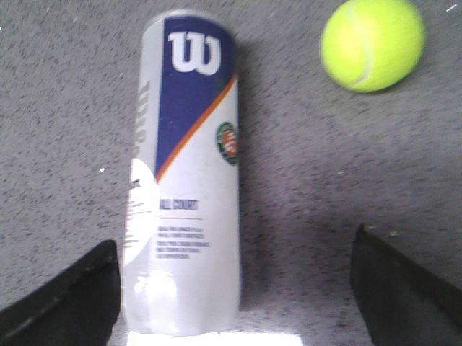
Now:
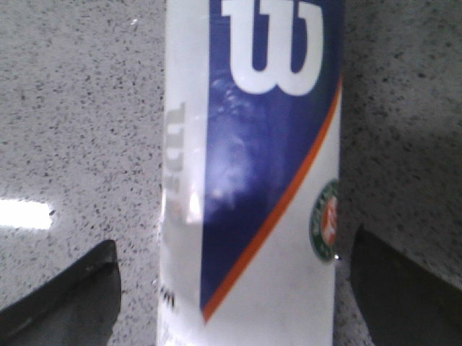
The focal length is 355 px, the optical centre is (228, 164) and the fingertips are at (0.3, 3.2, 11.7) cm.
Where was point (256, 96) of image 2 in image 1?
[184, 73]
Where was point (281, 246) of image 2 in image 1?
[199, 143]
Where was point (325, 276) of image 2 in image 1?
[227, 169]
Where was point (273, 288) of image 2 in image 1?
[195, 163]
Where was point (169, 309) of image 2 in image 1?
[135, 188]
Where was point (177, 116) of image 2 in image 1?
[145, 88]
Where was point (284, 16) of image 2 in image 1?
[198, 40]
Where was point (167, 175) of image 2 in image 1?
[137, 123]
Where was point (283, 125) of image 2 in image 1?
[199, 86]
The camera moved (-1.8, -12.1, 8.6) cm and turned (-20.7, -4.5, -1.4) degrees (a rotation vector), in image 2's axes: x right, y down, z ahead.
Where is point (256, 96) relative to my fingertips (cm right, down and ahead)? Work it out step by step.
In image 1: (184, 73)
Lens distortion: small
With the camera's turn undone = (184, 73) rotated by (20.7, 4.5, 1.4) degrees = (211, -85)
Shift in y = -85 - 96 = -181 px
Pixels from centre = -85 - 164 = -249 px
Depth = (focal length * move down - pixels from centre * move ahead) / shift = (355 * (-12.1) - (-249) * 8.6) / (-181) = (-4295.5 - (-2141.4)) / (-181) = -2154.1 / (-181) = 11.9 cm
Right of the camera = (x - centre x) * depth / focal length = (256 - 228) * 11.9 / 355 = 0.9 cm
Down from the camera = (y - centre y) * depth / focal length = (96 - 164) * 11.9 / 355 = -2.3 cm
Offset = (right, down, depth) - fingertips = (0.9, -2.3, 11.9) - (0.3, 3.2, 11.7) = (0.6, -5.5, 0.2) cm
Between the fingers? no
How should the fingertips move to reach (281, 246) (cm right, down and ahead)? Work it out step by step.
In image 1: (199, 143)
Lens distortion: small
With the camera's turn undone = (199, 143) rotated by (20.7, 4.5, 1.4) degrees = (228, 5)
Shift in y = 5 - 246 = -241 px
Pixels from centre = 5 - 164 = -159 px
Depth = (focal length * move down - pixels from centre * move ahead) / shift = (355 * (-12.1) - (-159) * 8.6) / (-241) = (-4295.5 - (-1367.4)) / (-241) = -2928.1 / (-241) = 12.1 cm
Right of the camera = (x - centre x) * depth / focal length = (281 - 228) * 12.1 / 355 = 1.8 cm
Down from the camera = (y - centre y) * depth / focal length = (246 - 164) * 12.1 / 355 = 2.8 cm
Offset = (right, down, depth) - fingertips = (1.8, 2.8, 12.1) - (0.3, 3.2, 11.7) = (1.5, -0.4, 0.4) cm
Between the fingers? maybe
